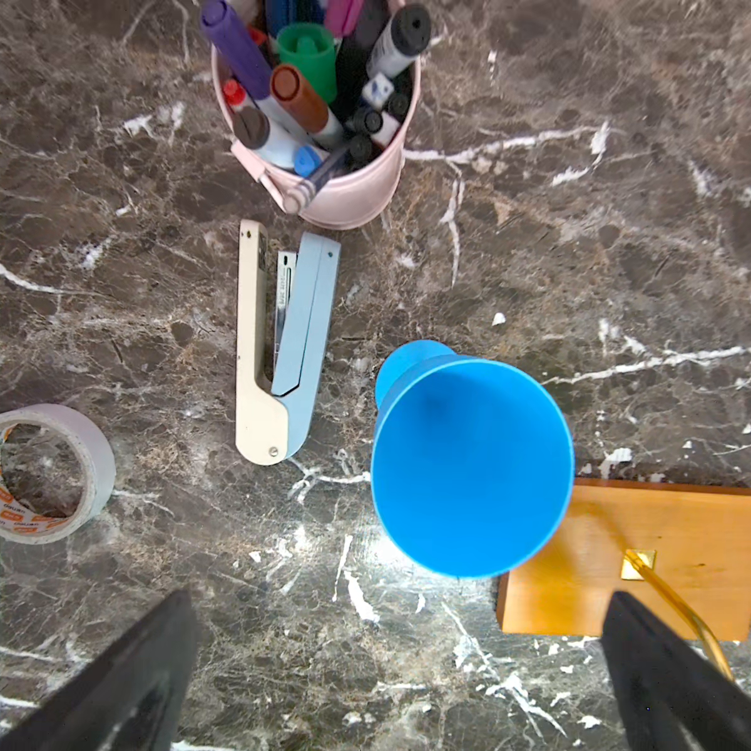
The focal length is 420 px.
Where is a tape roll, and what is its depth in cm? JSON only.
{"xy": [0, 512], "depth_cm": 30.3}
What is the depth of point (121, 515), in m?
0.33
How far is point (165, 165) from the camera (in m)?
0.29
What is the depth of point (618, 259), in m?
0.32
